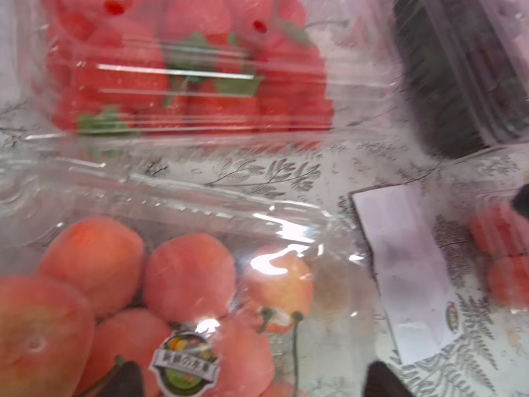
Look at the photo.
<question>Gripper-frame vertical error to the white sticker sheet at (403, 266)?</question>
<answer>Down by 0.076m</answer>
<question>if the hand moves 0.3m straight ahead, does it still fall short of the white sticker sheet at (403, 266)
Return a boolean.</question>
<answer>False</answer>
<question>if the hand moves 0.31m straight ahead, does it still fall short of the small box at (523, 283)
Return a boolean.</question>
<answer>False</answer>
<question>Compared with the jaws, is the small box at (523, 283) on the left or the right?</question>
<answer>Right</answer>
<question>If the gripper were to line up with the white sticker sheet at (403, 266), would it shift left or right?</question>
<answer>Right</answer>
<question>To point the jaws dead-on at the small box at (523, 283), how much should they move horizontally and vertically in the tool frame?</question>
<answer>Right by 0.206m, then down by 0.094m</answer>
